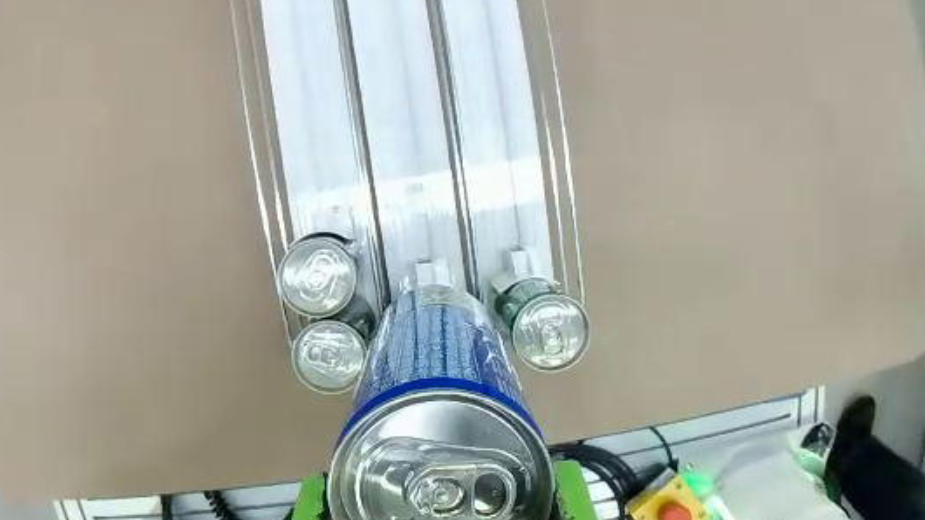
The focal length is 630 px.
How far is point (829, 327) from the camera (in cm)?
54.0
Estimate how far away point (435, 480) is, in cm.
13.5
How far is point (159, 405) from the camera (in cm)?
57.0
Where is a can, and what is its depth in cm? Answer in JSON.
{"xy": [442, 472], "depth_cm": 13.5}
